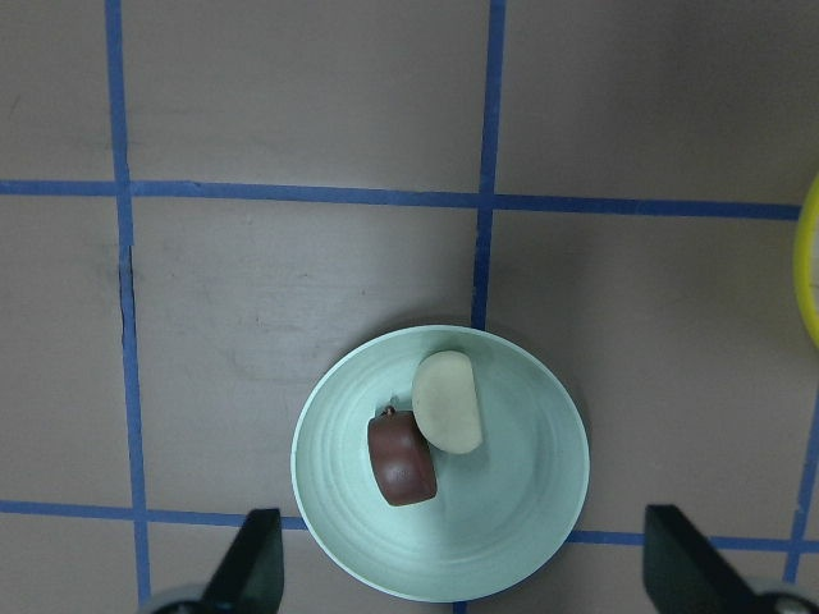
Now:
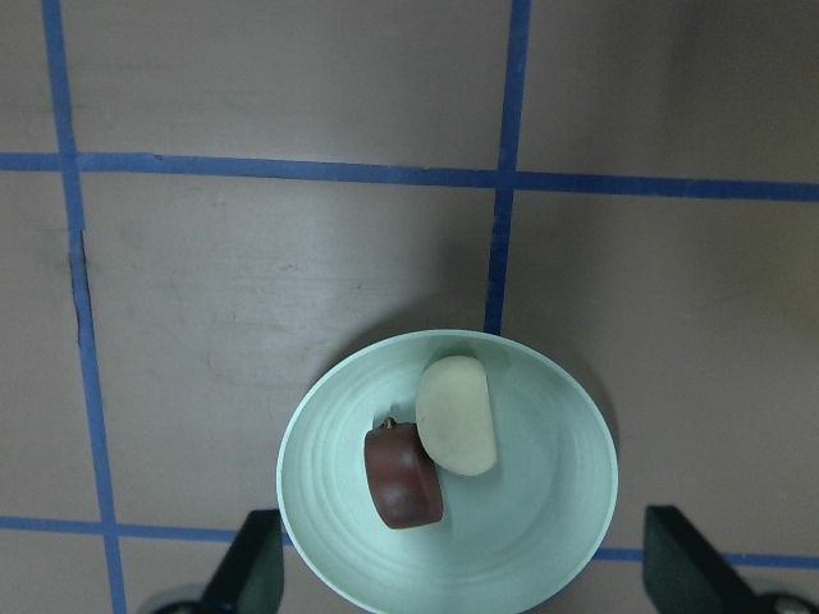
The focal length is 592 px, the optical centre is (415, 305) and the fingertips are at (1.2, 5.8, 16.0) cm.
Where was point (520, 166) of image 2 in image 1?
[497, 190]
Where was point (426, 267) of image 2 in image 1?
[421, 275]
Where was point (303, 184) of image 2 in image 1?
[318, 206]
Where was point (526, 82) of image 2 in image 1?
[500, 121]
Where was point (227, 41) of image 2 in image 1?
[257, 92]
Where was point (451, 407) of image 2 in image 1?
[442, 391]
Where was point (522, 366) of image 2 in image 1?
[504, 359]
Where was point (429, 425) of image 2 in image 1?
[423, 407]
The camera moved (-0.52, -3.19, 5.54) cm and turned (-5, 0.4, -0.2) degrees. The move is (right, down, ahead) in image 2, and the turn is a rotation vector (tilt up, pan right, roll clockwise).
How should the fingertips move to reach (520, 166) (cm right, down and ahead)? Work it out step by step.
In image 1: (497, 190)
Lens distortion: small
Corrected for the turn = (497, 190) rotated by (5, -0.4, 0.2) degrees = (495, 136)
Disparity in y = 136 − 166 = -30 px
Pixels from centre = 136 − 305 = -169 px
Depth = (focal length × move down − pixels from centre × move ahead) / disparity = (592 × (-3.19) − (-169) × 5.54) / (-30) = (-1888.48 − (-936.26)) / (-30) = -952.22 / (-30) = 31.7 cm
Right of the camera = (x − centre x) × depth / focal length = (520 − 415) × 31.7 / 592 = 5.6 cm
Down from the camera = (y − centre y) × depth / focal length = (166 − 305) × 31.7 / 592 = -7.4 cm
Offset = (right, down, depth) − fingertips = (5.6, -7.4, 31.7) − (1.2, 5.8, 16.0) = (4.4, -13.2, 15.7) cm
If I closed now, would that point be between the fingertips? no
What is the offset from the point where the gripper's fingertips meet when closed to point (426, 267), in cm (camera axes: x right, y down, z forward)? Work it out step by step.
In image 1: (421, 275)
Lens distortion: small
Corrected for the turn = (421, 275) rotated by (5, -0.4, 0.2) degrees = (417, 223)
Disparity in y = 223 − 267 = -44 px
Pixels from centre = 223 − 305 = -82 px
Depth = (focal length × move down − pixels from centre × move ahead) / disparity = (592 × (-3.19) − (-82) × 5.54) / (-44) = (-1888.48 − (-454.28)) / (-44) = -1434.2 / (-44) = 32.6 cm
Right of the camera = (x − centre x) × depth / focal length = (426 − 415) × 32.6 / 592 = 0.6 cm
Down from the camera = (y − centre y) × depth / focal length = (267 − 305) × 32.6 / 592 = -2.1 cm
Offset = (right, down, depth) − fingertips = (0.6, -2.1, 32.6) − (1.2, 5.8, 16.0) = (-0.6, -7.9, 16.6) cm
If I closed now, would that point be between the fingertips? no
